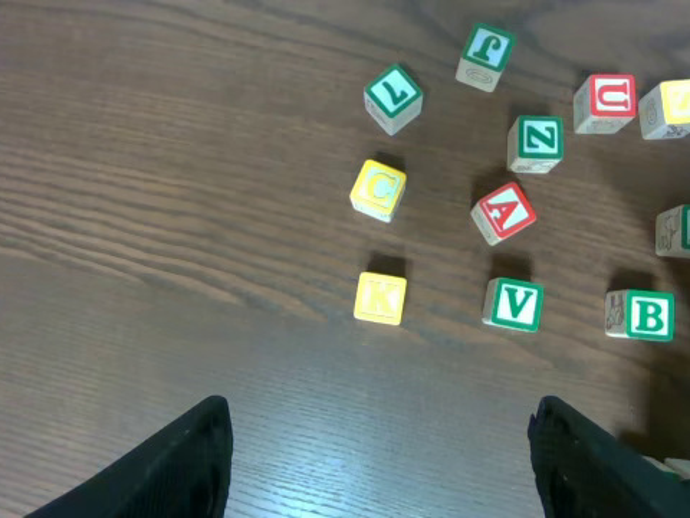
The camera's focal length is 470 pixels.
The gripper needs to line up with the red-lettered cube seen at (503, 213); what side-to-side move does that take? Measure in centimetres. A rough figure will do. To line the gripper up with the red-lettered cube seen at (503, 213), it needs to move 8 cm right.
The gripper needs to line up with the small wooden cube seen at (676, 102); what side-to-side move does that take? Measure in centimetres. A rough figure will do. To line the gripper up with the small wooden cube seen at (676, 102), it needs to move 20 cm right.
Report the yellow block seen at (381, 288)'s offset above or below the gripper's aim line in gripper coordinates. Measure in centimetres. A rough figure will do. In the gripper's own frame, the vertical correction needed to align with the yellow block seen at (381, 288) is 8 cm down.
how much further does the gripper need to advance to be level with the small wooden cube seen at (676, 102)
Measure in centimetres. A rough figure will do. Only counting the approach direction, the small wooden cube seen at (676, 102) is forward of the fingertip plane by 25 cm.
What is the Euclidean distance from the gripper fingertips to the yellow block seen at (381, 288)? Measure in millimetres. Straight-line range from the fingertips to the yellow block seen at (381, 288): 205 mm.
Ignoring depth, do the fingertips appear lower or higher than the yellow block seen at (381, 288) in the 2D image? In the 2D image, the fingertips appear lower than the yellow block seen at (381, 288).
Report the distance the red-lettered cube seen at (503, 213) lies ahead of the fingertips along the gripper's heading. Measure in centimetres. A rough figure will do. The approach-axis offset between the TCP and the red-lettered cube seen at (503, 213) is 22 cm.
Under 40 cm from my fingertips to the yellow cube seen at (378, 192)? yes
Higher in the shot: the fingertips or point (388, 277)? Point (388, 277) is higher in the shot.
